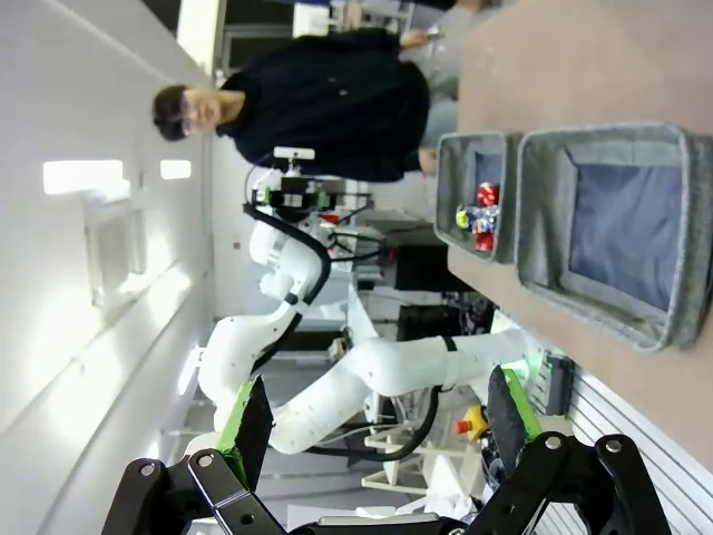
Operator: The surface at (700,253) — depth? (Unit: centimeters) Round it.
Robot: 28 cm
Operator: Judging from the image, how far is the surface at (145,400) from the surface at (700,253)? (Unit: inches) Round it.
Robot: 144 in
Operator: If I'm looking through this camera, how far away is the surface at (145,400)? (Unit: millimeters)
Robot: 3072 mm
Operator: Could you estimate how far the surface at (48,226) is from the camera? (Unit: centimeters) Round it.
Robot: 177 cm
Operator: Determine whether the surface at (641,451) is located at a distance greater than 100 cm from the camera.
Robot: No
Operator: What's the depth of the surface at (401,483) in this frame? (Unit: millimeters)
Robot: 2413 mm
